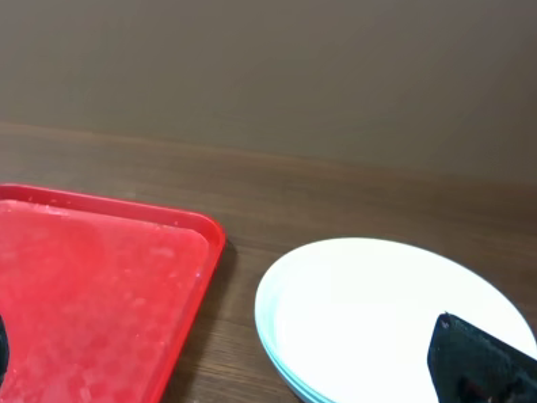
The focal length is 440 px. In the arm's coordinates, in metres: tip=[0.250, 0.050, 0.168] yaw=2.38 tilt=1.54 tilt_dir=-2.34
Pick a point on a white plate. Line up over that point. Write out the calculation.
White plate: pixel (355, 293)
Spot straight below the gripper: below the picture
Offset right in the picture ≈ 0.120 m
Offset up in the picture ≈ 0.216 m
Picture right, in the arm's axes = (cos(yaw), sin(yaw)) = (cos(2.38), sin(2.38)) = (-0.724, 0.690)
Picture up, in the arm's axes = (-sin(yaw), cos(yaw)) = (-0.690, -0.724)
Move = offset right × picture right + offset up × picture up = 0.120 × (-0.724, 0.690) + 0.216 × (-0.690, -0.724) = (-0.236, -0.074) m
Goal = tip + move = (0.250, 0.050) + (-0.236, -0.074) = (0.014, -0.024) m
Distance to move = √((-0.236)² + (-0.074)²) = 0.247 m
Lined up before the move (within 0.02 m)? 0.247 ≥ 0.02, so no
